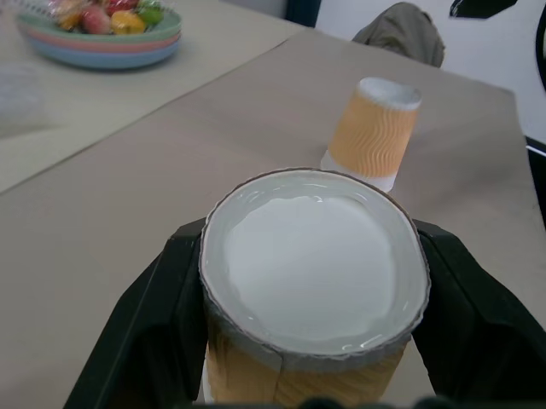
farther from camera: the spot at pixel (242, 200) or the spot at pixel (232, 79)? The spot at pixel (232, 79).
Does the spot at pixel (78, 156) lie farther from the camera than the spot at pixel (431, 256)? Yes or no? Yes.
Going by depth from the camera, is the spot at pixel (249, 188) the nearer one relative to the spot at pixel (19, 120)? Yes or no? Yes.
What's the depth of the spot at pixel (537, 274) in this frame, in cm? 26.4 centimetres.
